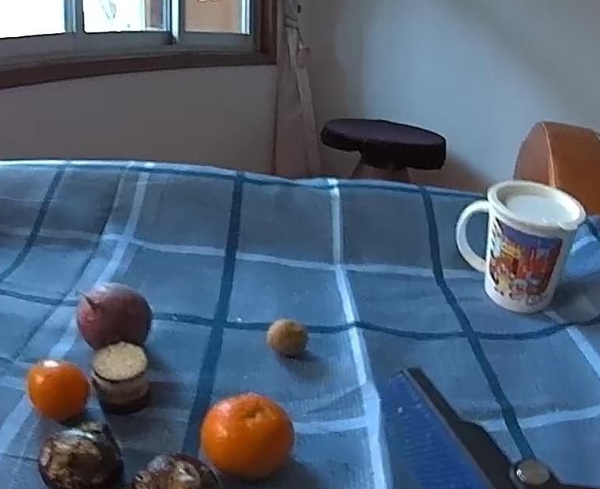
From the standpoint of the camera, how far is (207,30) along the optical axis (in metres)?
2.091

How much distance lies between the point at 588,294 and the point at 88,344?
1.460 ft

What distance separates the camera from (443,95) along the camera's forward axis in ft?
7.889

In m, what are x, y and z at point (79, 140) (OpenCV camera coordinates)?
(-0.733, -0.358, 1.444)

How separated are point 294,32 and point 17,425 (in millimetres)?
2478

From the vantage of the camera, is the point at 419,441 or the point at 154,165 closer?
the point at 419,441

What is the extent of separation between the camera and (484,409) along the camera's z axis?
0.290m

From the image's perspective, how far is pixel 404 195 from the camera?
505 millimetres

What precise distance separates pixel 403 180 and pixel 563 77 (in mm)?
1048

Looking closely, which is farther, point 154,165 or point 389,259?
point 154,165

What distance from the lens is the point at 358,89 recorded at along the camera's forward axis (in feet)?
8.537

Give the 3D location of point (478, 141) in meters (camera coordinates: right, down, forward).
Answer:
(0.991, -0.535, 2.401)

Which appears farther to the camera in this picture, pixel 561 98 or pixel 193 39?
pixel 561 98

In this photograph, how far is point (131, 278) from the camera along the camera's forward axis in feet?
1.265

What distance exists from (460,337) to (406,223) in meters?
0.155

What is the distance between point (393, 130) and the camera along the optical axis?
7.501 ft

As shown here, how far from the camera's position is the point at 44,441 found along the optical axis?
0.645 feet
